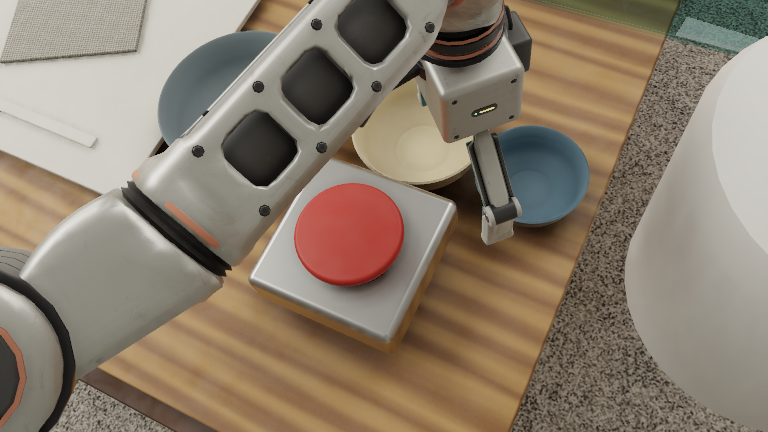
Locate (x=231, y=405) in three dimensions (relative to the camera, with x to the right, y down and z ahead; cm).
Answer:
(-14.4, 17.9, 65.4)

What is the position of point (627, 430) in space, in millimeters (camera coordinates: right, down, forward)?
(457, 403, 1302)

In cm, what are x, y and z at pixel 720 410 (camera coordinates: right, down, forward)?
(28.5, 16.5, 58.8)

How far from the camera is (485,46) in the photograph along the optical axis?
1.476ft

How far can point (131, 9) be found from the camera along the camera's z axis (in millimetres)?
873

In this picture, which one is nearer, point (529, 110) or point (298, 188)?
point (298, 188)

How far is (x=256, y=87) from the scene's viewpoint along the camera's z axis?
340 millimetres

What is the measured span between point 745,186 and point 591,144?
12.13 inches

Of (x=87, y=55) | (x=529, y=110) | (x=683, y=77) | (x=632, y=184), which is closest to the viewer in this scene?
(x=529, y=110)

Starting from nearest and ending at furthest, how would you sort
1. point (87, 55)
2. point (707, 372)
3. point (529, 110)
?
point (707, 372), point (529, 110), point (87, 55)

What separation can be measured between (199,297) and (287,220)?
12.36 inches

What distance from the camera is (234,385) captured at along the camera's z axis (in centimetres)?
66.2

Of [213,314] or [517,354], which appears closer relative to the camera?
[517,354]

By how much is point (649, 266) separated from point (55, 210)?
62.4cm

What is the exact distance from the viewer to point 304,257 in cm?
61.3

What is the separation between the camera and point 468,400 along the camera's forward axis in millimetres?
629

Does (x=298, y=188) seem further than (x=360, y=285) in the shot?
No

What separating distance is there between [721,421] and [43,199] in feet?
3.934

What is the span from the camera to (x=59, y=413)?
32.3cm

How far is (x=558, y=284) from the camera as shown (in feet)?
2.185

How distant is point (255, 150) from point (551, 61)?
0.518 m

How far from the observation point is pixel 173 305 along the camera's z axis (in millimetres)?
336

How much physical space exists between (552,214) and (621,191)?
908 mm
